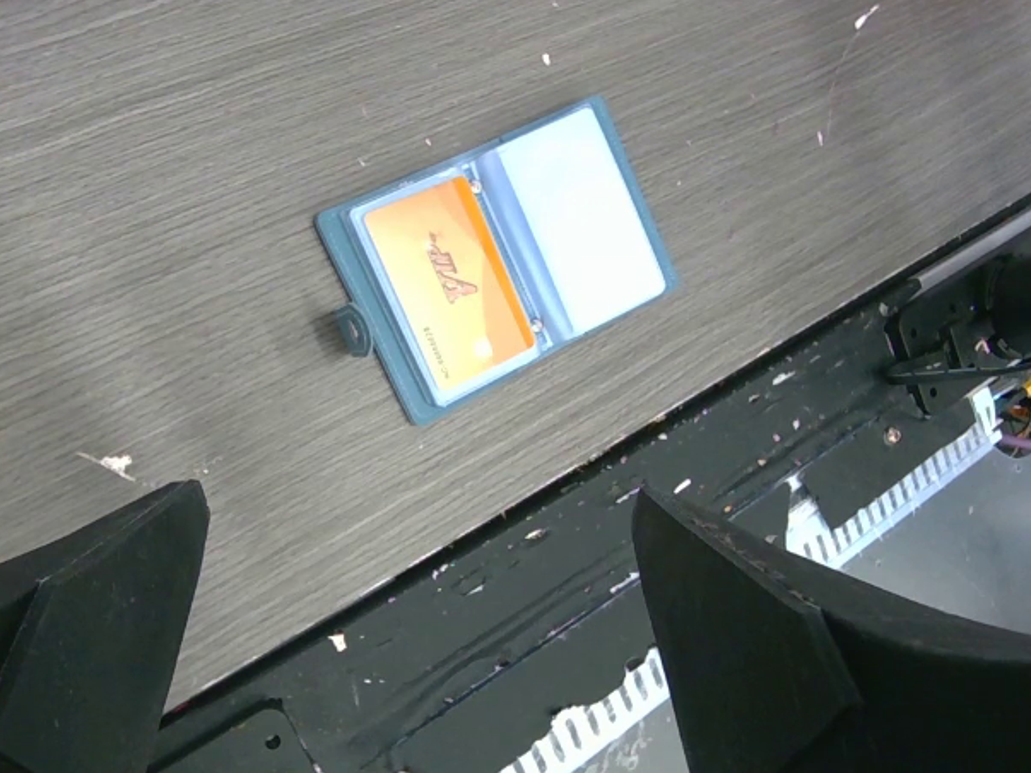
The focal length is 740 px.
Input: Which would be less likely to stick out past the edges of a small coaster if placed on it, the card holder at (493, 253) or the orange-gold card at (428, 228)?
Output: the orange-gold card
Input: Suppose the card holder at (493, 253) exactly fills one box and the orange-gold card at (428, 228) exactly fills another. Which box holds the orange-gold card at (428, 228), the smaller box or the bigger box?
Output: the smaller box
